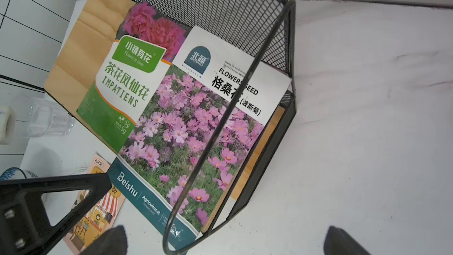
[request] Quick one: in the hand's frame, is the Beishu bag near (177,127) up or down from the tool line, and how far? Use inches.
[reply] 0.8 in down
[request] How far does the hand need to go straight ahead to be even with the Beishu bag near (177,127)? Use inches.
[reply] 5.0 in
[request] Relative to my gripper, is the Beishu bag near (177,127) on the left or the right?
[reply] Left
